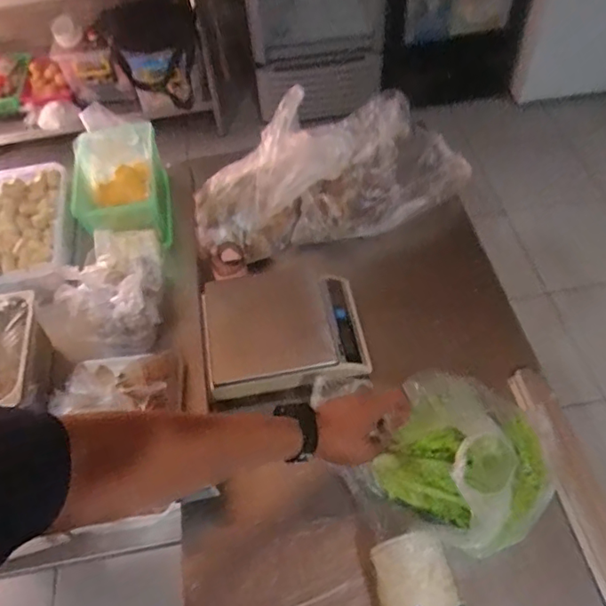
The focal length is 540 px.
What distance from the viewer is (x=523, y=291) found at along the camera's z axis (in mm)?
1795

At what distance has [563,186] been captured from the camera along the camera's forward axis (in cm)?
211.3

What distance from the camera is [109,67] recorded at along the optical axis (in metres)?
1.981

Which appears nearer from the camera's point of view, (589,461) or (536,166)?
(589,461)

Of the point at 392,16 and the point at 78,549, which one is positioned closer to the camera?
the point at 78,549

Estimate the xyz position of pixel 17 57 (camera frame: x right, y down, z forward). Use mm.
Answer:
(-1176, -1012, 2221)

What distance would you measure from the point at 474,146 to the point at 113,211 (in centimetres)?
185.4

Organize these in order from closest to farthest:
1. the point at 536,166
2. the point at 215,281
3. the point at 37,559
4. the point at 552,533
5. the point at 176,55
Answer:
the point at 552,533 < the point at 215,281 < the point at 37,559 < the point at 176,55 < the point at 536,166

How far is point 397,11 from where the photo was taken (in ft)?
7.061

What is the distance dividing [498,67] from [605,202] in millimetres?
714

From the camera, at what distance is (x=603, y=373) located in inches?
65.73

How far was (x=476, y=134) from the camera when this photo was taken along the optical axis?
90.24 inches

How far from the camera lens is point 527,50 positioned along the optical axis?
2.190m

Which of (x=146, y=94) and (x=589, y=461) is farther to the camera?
(x=146, y=94)

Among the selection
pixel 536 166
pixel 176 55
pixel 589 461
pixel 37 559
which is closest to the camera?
pixel 37 559

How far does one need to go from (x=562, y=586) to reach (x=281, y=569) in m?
0.338

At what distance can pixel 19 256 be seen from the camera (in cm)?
83.7

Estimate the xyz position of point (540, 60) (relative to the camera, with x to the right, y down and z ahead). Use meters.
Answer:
(0.950, -0.968, 2.155)

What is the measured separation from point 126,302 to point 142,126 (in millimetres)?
359

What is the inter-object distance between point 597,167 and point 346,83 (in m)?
1.049

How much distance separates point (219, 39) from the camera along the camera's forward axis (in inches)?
84.89

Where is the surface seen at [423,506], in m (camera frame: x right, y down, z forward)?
(0.147, 0.248, 0.660)

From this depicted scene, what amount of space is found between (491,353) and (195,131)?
1.913 m
